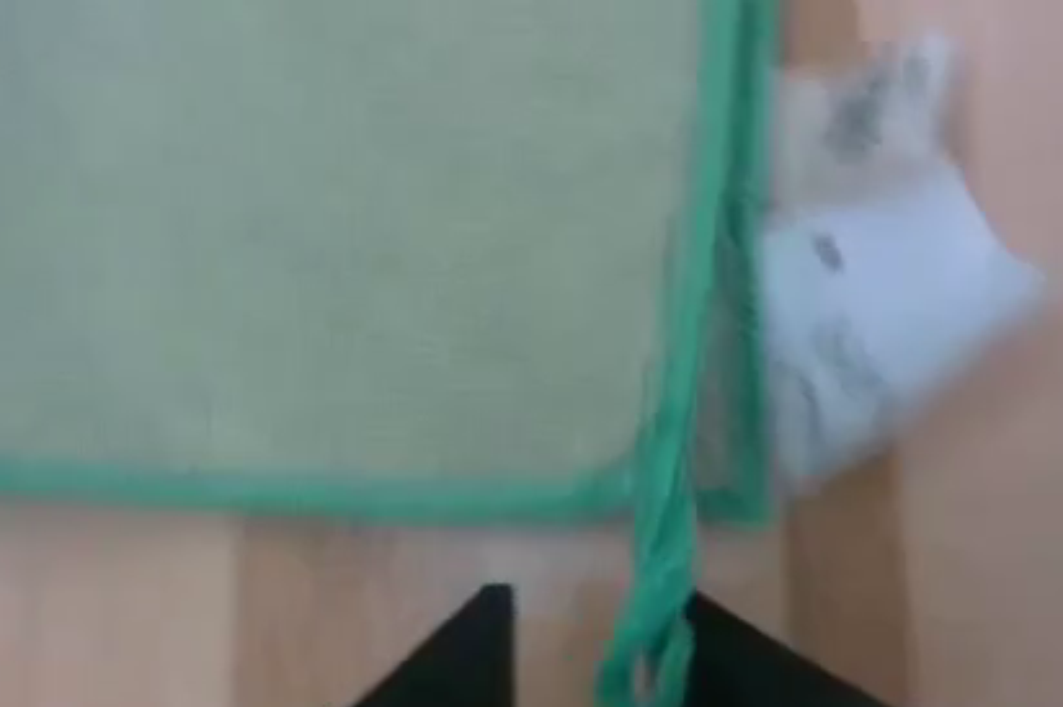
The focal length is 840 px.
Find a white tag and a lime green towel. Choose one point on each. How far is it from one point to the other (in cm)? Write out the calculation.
White tag: at (894, 282), depth ≈ 11.2 cm
Lime green towel: at (279, 248), depth ≈ 14.2 cm
Offset across the image ≈ 9.1 cm
Depth offset = 14.2 - 11.2 = 3.0 cm
Distance = sqrt(offset across the image^2 + depth offset^2) = sqrt(9.1^2 + 3.0^2) = 9.6 cm
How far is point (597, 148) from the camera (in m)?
0.128
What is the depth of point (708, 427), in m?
0.118
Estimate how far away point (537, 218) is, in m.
0.129
